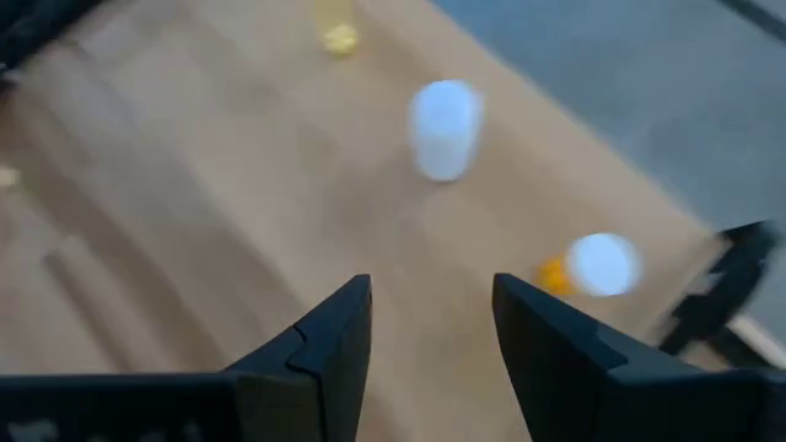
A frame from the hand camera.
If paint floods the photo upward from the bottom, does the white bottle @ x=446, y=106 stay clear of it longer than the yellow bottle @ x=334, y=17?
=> No
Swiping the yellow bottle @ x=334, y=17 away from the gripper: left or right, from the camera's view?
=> Left
